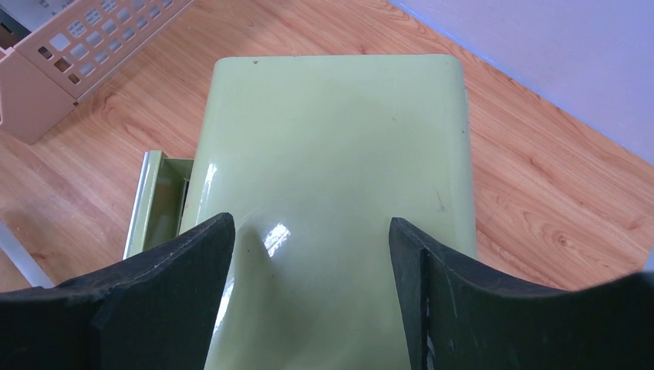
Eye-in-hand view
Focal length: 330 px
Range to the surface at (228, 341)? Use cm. It's 15.0 centimeters away.
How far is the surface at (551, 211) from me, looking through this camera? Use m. It's roughly 0.367 meters from the lens.
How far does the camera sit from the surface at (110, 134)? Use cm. Close to 36.8 centimeters.
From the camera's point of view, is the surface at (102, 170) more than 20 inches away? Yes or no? No.
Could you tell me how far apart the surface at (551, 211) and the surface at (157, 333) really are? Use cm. Around 41.2 centimeters.
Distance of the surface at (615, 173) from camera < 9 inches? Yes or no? No.
